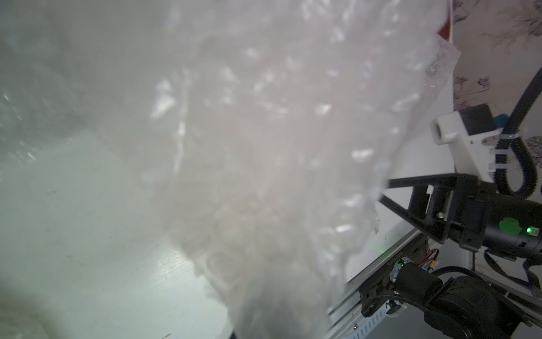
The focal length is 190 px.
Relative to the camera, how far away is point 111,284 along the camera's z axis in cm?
19.0

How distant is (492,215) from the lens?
0.177m

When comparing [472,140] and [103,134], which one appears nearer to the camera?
[103,134]

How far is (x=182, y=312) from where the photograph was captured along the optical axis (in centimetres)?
22.3

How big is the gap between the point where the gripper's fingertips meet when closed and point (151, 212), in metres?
0.156

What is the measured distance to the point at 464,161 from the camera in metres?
0.217

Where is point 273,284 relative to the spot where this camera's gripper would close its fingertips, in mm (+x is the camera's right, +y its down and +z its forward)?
(6, 86, 141)

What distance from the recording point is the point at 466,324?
0.275 metres

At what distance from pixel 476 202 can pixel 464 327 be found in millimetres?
223

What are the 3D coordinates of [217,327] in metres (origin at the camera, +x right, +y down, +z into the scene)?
(-0.066, 0.195, 0.246)

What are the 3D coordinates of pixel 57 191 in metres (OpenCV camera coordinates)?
(-0.182, 0.020, 0.163)

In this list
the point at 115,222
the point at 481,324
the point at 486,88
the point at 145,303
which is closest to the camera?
the point at 115,222

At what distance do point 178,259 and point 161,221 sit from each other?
4.7cm

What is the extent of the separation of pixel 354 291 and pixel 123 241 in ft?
1.231

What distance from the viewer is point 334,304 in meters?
0.330

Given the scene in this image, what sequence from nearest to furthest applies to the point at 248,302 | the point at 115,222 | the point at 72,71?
the point at 248,302, the point at 72,71, the point at 115,222

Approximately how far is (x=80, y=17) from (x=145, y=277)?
9.04 inches

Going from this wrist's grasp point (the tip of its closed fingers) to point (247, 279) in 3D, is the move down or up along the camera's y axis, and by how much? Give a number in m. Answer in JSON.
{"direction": "down", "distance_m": 0.068}

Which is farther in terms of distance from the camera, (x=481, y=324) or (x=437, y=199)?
(x=481, y=324)

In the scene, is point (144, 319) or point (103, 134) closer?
point (103, 134)

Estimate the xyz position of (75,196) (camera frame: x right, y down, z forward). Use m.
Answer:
(-0.172, 0.024, 0.168)

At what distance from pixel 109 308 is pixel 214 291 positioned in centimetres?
10.3

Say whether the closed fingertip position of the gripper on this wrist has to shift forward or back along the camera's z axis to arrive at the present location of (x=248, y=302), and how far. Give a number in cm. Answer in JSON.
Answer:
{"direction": "back", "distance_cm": 2.6}

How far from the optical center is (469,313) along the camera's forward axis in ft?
0.902

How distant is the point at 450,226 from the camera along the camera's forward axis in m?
0.188

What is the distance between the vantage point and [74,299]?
7.05 inches

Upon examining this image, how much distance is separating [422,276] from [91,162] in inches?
20.06
